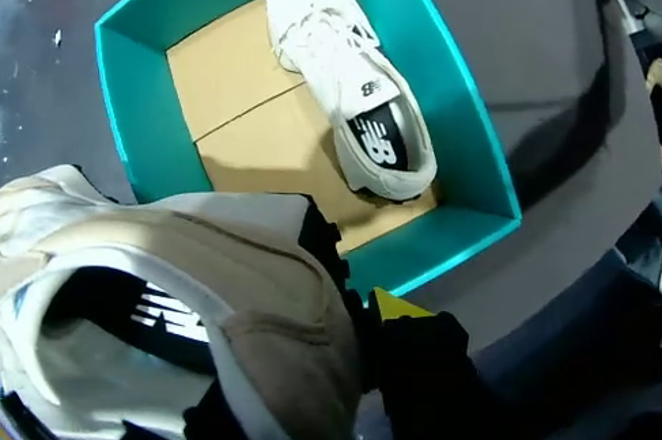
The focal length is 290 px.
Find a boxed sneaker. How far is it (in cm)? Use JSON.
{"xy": [351, 84], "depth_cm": 23.5}
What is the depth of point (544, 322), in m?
1.309
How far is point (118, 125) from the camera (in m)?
0.186
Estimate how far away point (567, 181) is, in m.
0.387
